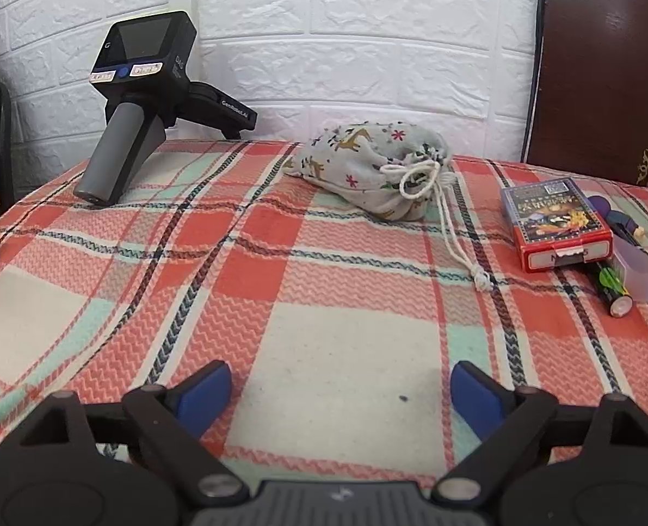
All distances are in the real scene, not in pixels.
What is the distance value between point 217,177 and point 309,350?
0.197 meters

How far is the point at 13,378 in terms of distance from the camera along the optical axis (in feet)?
0.472

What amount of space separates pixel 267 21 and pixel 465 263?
32.6 cm

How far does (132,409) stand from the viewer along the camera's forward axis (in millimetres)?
83

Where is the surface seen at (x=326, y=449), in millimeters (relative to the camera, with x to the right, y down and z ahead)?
(0, 61, 123)

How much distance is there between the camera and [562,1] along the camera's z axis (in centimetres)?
29.3

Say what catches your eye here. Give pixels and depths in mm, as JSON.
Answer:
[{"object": "red card box", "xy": [556, 226], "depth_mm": 209}, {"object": "plaid tablecloth", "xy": [350, 338], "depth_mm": 166}, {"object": "drawstring pouch", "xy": [377, 169], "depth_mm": 235}]

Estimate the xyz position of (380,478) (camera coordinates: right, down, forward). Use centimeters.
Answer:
(1.7, 6.8, 11.4)

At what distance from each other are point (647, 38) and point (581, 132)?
145 millimetres

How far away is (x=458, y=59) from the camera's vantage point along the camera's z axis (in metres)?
0.362

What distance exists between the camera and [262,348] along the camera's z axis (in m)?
0.161

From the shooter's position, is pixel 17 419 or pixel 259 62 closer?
pixel 17 419

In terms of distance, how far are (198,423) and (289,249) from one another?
12.5 centimetres

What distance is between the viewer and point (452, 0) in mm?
329

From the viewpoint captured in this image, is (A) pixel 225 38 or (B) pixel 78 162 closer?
(A) pixel 225 38

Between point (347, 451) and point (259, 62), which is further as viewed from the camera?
point (259, 62)

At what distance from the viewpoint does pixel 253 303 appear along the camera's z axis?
0.602ft

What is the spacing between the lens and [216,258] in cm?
21.0
